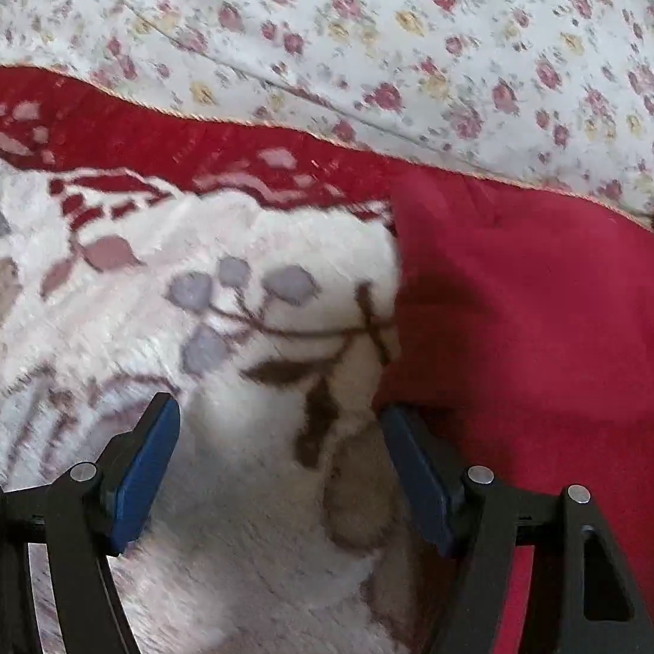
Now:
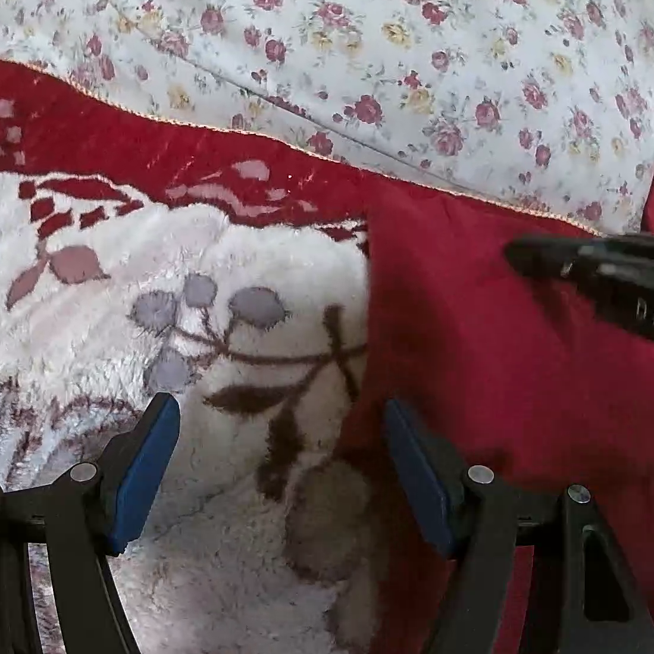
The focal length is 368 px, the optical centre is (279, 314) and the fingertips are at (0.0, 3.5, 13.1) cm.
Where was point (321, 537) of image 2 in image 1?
[356, 506]
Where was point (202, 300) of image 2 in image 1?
[236, 281]
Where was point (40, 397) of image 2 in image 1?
[77, 379]
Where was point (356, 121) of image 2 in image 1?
[377, 108]
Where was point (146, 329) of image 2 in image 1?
[183, 309]
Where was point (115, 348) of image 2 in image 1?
[152, 328]
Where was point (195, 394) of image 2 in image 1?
[232, 368]
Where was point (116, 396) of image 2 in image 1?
[155, 373]
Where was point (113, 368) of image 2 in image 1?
[152, 346]
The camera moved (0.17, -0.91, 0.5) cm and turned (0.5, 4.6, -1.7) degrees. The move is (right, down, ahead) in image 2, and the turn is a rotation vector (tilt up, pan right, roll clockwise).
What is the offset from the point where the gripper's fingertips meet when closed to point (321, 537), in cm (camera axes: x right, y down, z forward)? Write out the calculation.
Same point in image 1: (356, 506)
Lens distortion: too large to triangulate
Estimated depth: about 11.2 cm
Right of the camera: about 1.5 cm
Down from the camera: about 7.9 cm
From the fingertips = (right, down, depth) - fingertips = (1.5, 7.9, 11.2) - (0.0, 3.5, 13.1) = (1.5, 4.4, -1.9) cm
Between the fingers? no
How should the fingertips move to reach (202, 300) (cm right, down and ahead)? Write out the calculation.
Same point in image 1: (236, 281)
Lens distortion: small
With the camera's turn undone = (236, 281) rotated by (-0.5, -4.6, 1.7) degrees = (207, 282)
Parallax in y = 282 - 300 = -18 px
Pixels from centre = 282 - 314 = -32 px
Depth = (focal length * move down - pixels from centre * move ahead) / parallax = (368 * (-0.91) - (-32) * 0.5) / (-18) = (-334.88 - (-16)) / (-18) = -318.88 / (-18) = 17.7 cm
Right of the camera = (x - centre x) * depth / focal length = (202 - 279) * 17.7 / 368 = -3.7 cm
Down from the camera = (y - centre y) * depth / focal length = (300 - 314) * 17.7 / 368 = -0.7 cm
From the fingertips = (right, down, depth) - fingertips = (-3.7, -0.7, 17.7) - (0.0, 3.5, 13.1) = (-3.7, -4.2, 4.6) cm
Between the fingers? no
